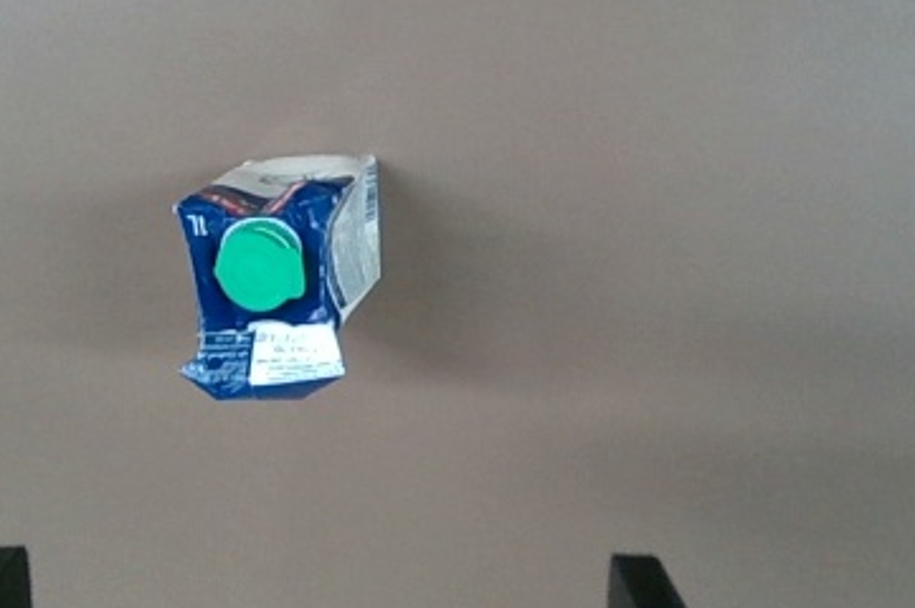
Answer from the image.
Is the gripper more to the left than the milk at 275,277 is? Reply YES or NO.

NO

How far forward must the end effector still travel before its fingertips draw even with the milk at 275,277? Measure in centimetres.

20

